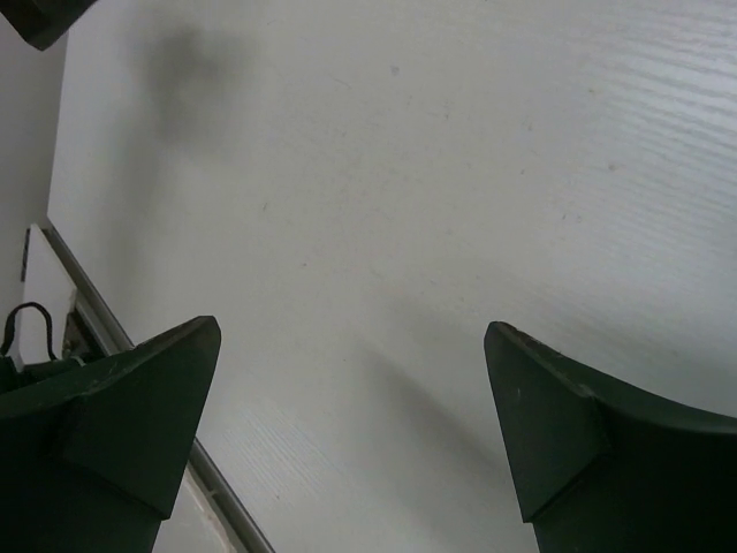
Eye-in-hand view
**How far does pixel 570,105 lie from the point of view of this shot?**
16.9cm

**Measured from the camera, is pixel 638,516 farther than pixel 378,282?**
no

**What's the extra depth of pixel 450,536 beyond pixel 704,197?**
6.6cm

